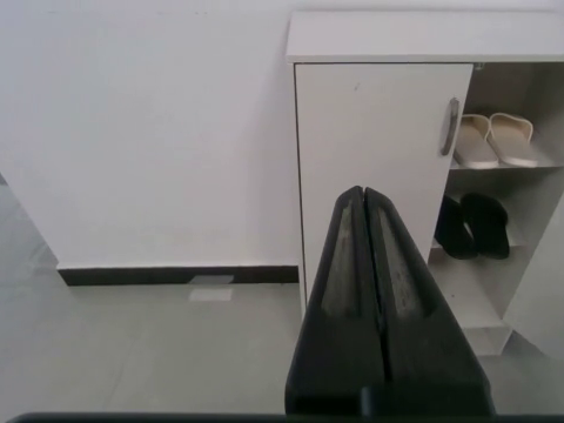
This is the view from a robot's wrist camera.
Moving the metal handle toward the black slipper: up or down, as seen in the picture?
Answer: down
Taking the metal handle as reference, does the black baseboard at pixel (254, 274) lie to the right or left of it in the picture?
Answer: left
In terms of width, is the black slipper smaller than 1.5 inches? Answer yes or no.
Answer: no
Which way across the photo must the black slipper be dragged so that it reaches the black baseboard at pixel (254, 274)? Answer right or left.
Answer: left
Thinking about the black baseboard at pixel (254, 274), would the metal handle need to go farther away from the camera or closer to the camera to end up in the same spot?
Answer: farther
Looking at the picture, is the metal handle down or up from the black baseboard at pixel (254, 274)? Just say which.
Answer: up
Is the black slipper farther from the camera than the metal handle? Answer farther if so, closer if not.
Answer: farther
